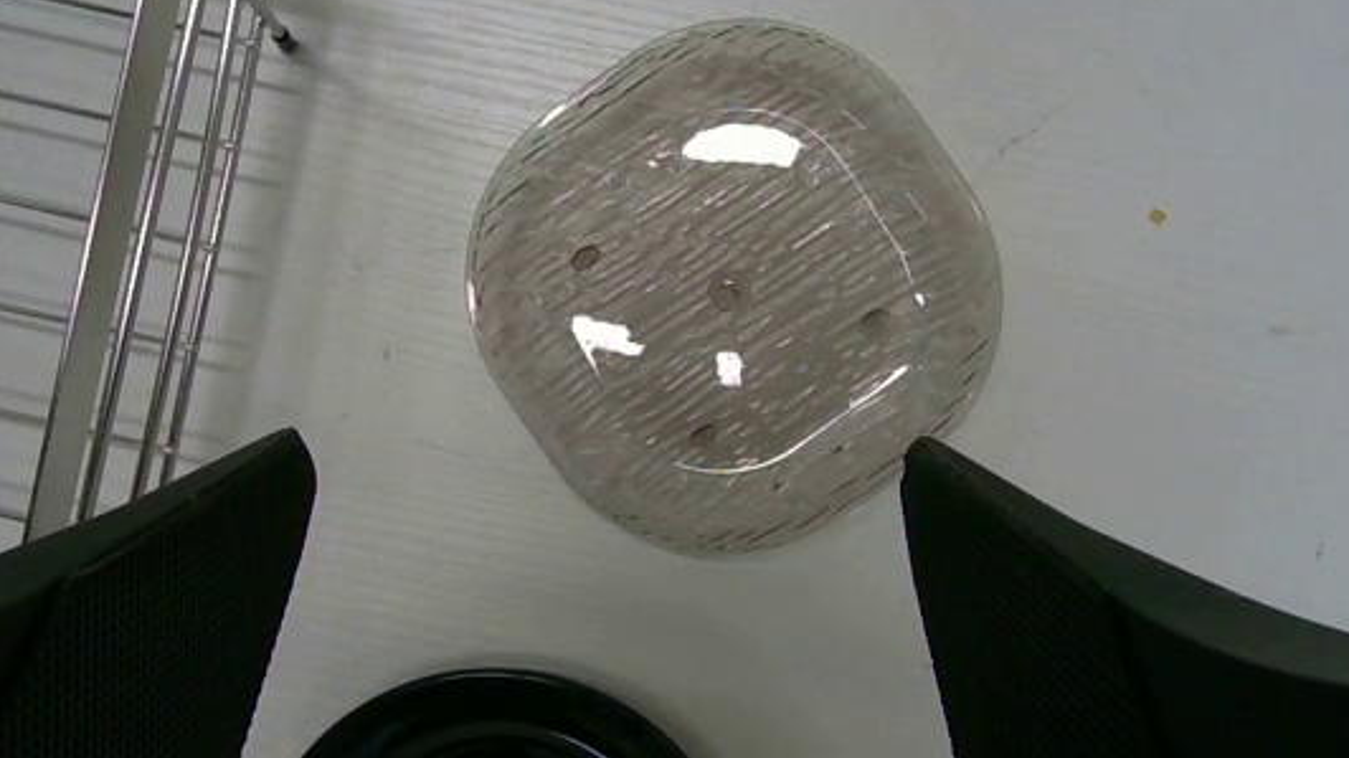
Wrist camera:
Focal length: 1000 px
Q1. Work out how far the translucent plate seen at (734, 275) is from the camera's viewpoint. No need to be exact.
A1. I'd estimate 12 in.

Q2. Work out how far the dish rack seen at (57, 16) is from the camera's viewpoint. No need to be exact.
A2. I'd estimate 12 in.

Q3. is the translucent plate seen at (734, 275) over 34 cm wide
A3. no

